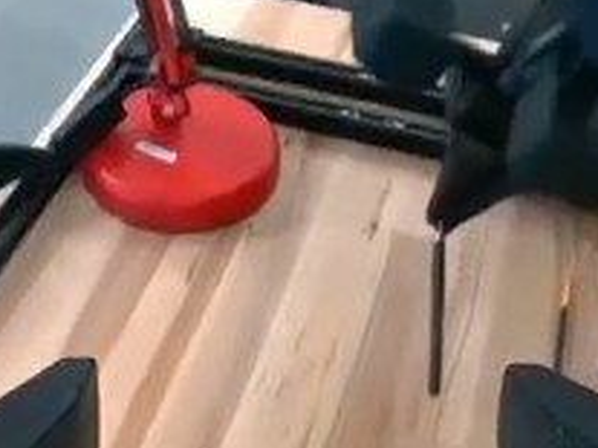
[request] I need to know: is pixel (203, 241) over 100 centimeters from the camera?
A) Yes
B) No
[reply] B
